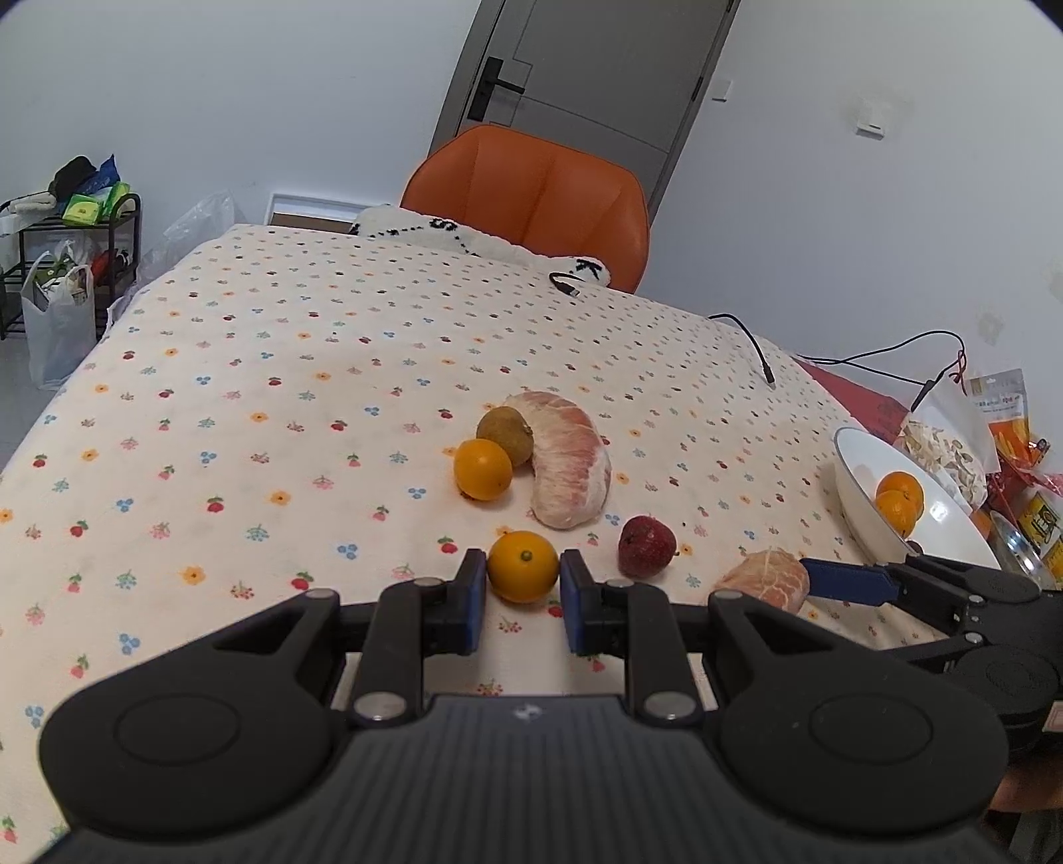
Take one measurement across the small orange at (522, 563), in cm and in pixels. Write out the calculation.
Actual size ≈ 2.5 cm
Edges: (522, 531), (522, 605)
Size in the image = 605 - 531 = 74 px
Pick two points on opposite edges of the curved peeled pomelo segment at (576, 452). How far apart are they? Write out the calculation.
Actual size ≈ 3.8 cm
Edges: (531, 464), (606, 445)
Size in the image = √((606 - 531)² + (464 - 445)²) = 77 px
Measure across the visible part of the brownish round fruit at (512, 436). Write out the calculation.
Actual size ≈ 2.7 cm
Edges: (485, 414), (532, 452)
Size in the image = √((532 - 485)² + (452 - 414)²) = 60 px
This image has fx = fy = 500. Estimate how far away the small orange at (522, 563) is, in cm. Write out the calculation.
Depth = focal length · actual size / size in the image = 500 · 2.5 / 74 = 16.9 cm
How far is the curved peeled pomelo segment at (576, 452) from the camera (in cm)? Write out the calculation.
Depth = focal length · actual size / size in the image = 500 · 3.8 / 77 = 24.7 cm
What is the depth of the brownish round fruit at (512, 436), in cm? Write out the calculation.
Depth = focal length · actual size / size in the image = 500 · 2.7 / 60 = 22.5 cm
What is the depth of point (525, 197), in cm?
89.9
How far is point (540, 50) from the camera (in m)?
1.265
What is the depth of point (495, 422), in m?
0.220
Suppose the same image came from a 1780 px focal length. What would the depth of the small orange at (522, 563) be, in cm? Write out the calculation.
Depth = focal length · actual size / size in the image = 1780 · 2.5 / 74 = 60.1 cm
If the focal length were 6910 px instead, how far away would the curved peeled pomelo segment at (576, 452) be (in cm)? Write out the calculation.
Depth = focal length · actual size / size in the image = 6910 · 3.8 / 77 = 341.0 cm
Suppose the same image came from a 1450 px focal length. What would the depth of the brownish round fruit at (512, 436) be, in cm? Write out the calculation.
Depth = focal length · actual size / size in the image = 1450 · 2.7 / 60 = 65.3 cm
